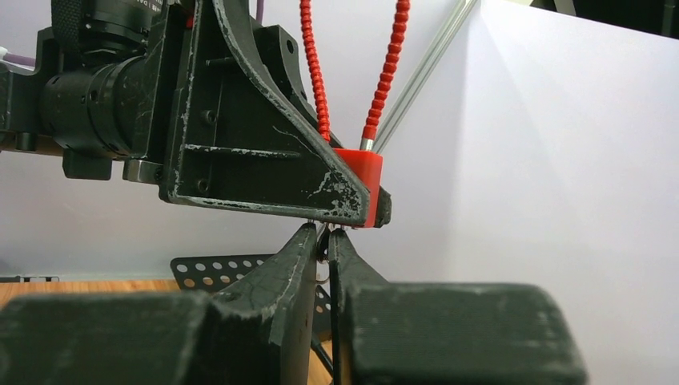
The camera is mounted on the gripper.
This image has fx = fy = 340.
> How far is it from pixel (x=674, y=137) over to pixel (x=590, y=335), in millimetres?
383
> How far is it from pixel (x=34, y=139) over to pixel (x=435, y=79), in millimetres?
894
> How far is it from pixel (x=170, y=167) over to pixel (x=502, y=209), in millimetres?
766
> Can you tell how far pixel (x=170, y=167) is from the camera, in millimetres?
141
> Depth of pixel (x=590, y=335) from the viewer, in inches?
24.6
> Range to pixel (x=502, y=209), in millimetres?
765
